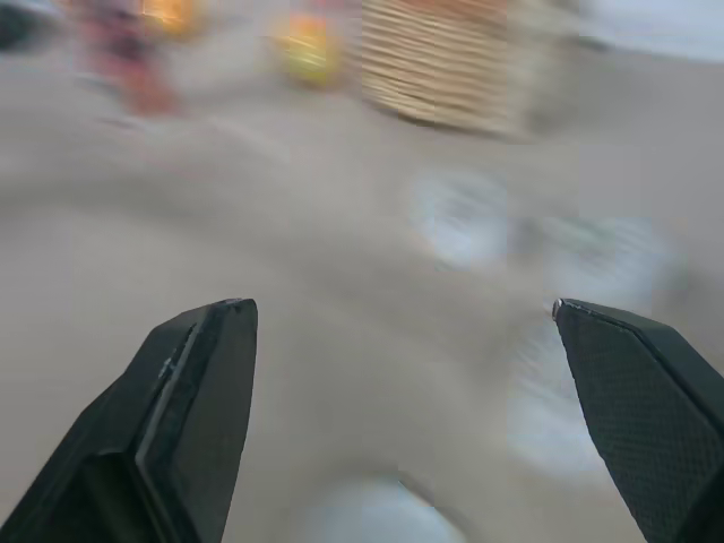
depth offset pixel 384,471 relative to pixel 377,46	-203 mm
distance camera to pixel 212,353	70 mm
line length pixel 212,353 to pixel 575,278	228 mm
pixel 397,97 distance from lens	394 mm
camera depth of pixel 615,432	79 mm
